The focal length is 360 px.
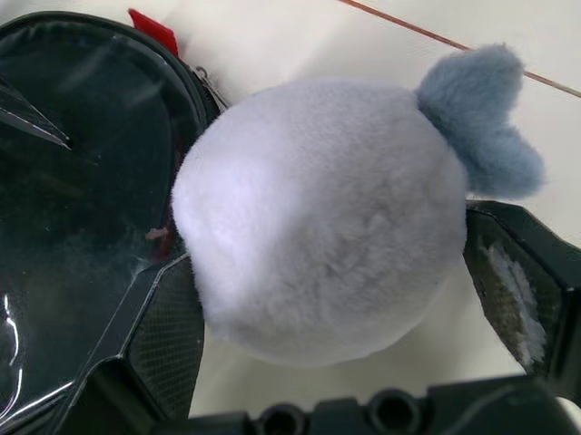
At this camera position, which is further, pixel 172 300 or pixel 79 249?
pixel 79 249

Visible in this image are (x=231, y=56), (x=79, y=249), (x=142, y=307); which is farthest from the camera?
(x=231, y=56)

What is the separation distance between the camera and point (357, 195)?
6.8cm

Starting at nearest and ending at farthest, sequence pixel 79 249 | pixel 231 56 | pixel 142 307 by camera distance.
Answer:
pixel 142 307
pixel 79 249
pixel 231 56

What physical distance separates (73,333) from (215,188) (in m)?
0.07

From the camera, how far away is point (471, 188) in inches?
3.27

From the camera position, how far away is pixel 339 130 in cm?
7.1

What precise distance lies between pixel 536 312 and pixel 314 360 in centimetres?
4.4

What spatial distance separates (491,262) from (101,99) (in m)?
0.15

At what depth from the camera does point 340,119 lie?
7.3cm

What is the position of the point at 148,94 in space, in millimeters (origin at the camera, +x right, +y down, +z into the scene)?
(-51, -46, 131)

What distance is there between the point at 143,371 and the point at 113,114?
0.10 meters

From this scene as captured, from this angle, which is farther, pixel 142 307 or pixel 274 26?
pixel 274 26

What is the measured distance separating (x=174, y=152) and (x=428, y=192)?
0.09m

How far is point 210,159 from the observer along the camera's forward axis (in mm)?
79

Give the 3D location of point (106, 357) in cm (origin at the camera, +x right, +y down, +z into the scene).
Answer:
(-2.9, 2.3, 5.7)

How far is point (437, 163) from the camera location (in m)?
0.07

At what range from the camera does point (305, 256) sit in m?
0.07

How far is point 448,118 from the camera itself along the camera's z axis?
0.07m

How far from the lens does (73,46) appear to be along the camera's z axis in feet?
0.49

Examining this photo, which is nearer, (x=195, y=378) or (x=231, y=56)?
(x=195, y=378)

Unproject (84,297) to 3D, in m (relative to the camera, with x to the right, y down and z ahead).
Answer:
(-0.061, 0.024, 0.108)

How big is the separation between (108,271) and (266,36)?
129 mm
